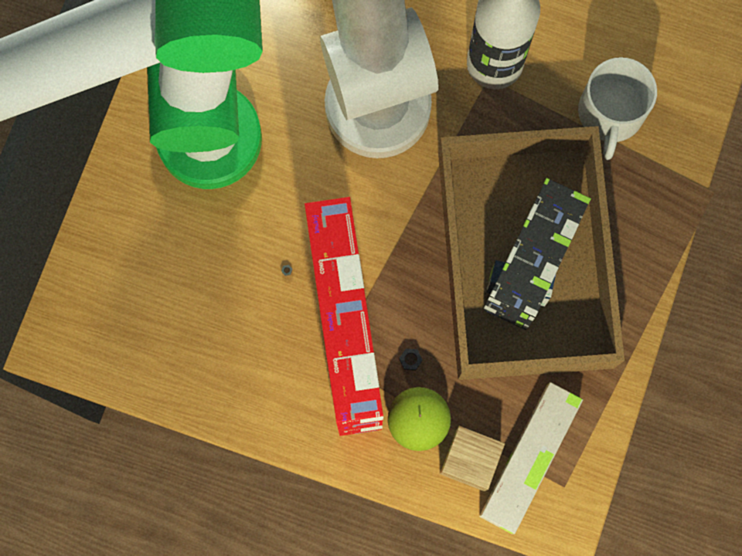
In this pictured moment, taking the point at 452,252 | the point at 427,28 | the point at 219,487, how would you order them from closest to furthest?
the point at 452,252 < the point at 427,28 < the point at 219,487

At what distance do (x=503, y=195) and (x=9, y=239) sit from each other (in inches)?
24.73

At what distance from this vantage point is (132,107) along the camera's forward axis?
183.6 centimetres

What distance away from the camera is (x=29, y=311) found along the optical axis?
178.2 centimetres

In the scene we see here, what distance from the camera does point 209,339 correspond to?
1.776m

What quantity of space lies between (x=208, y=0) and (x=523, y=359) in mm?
675

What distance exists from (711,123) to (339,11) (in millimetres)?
572

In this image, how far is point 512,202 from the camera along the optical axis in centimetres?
180.7

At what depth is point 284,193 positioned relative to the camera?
1.814 metres

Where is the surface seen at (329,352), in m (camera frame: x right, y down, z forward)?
(-0.047, 0.085, 1.580)

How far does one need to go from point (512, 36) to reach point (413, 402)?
18.04 inches

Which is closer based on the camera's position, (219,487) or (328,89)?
(328,89)

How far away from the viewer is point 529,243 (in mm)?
1687

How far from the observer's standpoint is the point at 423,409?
1.685m

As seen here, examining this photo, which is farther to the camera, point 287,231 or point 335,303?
point 287,231

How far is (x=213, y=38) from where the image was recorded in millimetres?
1324

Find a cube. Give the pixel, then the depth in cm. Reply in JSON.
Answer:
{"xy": [472, 459], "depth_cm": 168.5}

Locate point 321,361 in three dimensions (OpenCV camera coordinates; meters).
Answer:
(-0.064, 0.107, 1.770)

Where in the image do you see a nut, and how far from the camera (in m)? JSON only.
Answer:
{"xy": [412, 352], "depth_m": 1.757}
